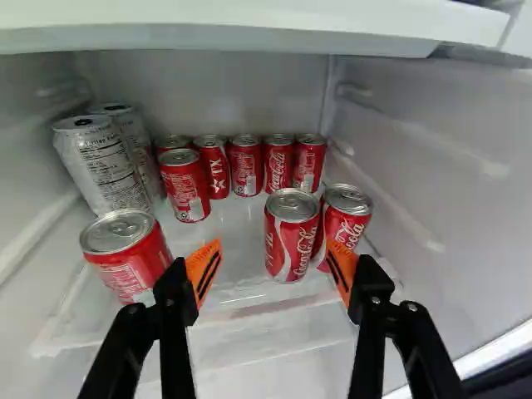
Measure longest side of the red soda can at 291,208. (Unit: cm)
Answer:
11.3 centimetres
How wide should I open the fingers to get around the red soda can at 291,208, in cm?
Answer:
5.2 centimetres
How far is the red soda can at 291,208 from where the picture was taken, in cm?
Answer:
20.2 centimetres
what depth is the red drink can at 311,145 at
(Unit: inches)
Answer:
13.4 inches
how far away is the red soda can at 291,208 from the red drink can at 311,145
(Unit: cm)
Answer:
18.0 centimetres
